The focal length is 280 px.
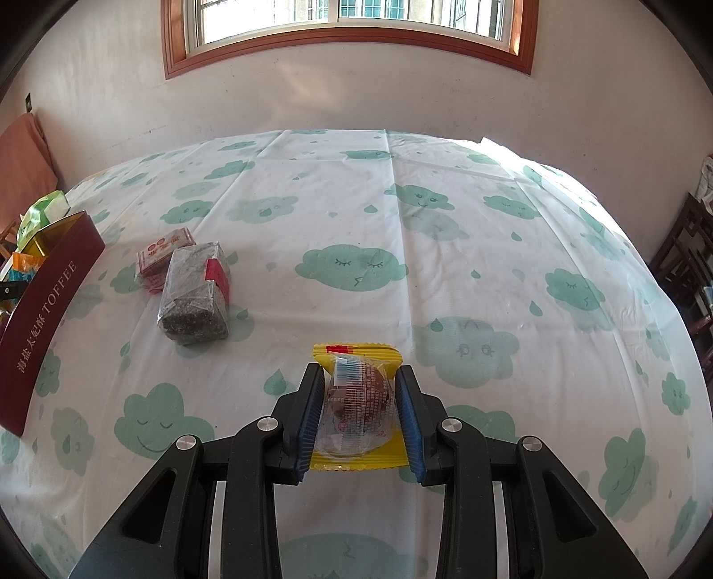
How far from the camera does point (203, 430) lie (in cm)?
10.7

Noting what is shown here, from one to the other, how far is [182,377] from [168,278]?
0.059m

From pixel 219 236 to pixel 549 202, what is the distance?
37.4 cm

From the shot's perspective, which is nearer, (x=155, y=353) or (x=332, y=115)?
(x=155, y=353)

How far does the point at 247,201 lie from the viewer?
9.30 inches

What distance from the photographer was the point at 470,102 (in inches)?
30.57

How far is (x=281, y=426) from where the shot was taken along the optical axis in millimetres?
75

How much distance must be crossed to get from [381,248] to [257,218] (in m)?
0.110

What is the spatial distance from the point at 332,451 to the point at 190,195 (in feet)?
0.988

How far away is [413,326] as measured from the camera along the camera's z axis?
0.150 m

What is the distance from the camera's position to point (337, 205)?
0.230 meters

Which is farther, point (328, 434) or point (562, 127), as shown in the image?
point (562, 127)

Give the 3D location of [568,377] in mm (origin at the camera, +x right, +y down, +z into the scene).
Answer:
(128, 46, 126)

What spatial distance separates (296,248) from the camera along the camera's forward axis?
0.190 metres

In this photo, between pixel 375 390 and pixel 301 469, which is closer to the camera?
pixel 301 469

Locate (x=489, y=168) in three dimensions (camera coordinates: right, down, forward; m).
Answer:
(0.185, -0.187, 0.320)

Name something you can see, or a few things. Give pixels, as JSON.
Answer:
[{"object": "yellow-edged clear snack packet", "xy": [357, 396]}]

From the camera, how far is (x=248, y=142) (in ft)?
1.223
